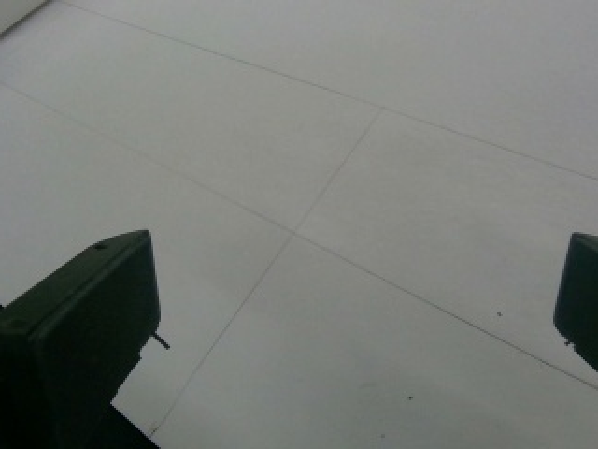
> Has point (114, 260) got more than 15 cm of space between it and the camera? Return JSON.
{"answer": false}
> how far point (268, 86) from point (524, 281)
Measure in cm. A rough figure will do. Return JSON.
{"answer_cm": 19}
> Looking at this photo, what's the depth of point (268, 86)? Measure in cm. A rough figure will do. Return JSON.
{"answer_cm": 26}
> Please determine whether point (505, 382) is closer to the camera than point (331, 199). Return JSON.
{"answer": true}
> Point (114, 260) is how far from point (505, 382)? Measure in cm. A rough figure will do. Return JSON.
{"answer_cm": 15}
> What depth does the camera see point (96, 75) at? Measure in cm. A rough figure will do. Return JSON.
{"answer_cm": 30}
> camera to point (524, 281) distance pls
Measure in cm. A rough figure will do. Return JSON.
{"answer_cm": 17}
